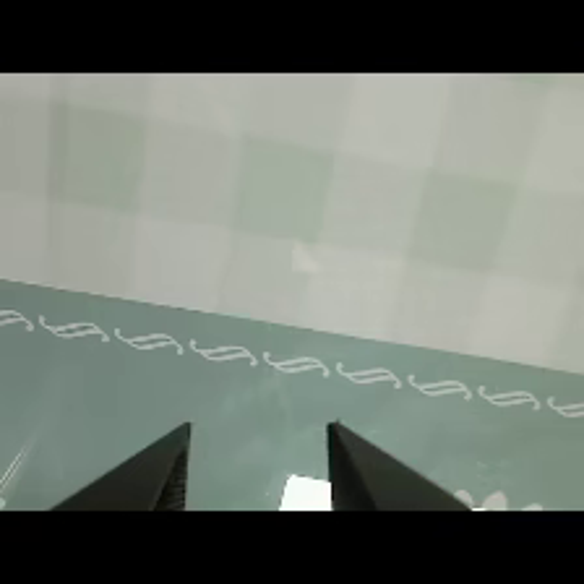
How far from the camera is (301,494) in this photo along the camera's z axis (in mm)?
330

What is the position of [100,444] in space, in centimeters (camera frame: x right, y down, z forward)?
(-8.1, 6.4, 31.6)

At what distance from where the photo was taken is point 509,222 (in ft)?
0.899

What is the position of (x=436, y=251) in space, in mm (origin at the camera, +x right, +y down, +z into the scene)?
(85, -34, 279)

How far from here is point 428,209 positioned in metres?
0.271

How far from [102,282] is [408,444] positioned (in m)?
0.179

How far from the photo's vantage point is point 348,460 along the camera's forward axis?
167 millimetres

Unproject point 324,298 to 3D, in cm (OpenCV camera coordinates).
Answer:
(3.4, -1.3, 28.7)

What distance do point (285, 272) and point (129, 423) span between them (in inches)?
4.51

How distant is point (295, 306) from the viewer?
28.9 centimetres

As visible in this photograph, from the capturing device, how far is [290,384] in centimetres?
30.5

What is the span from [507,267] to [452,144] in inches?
2.56

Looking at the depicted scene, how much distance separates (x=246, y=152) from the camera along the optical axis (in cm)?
26.0

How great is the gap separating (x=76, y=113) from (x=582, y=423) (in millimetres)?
293

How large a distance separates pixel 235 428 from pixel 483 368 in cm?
13.0

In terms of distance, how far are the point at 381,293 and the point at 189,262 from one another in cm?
9.3

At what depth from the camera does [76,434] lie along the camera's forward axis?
12.34 inches

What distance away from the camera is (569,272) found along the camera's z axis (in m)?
0.284
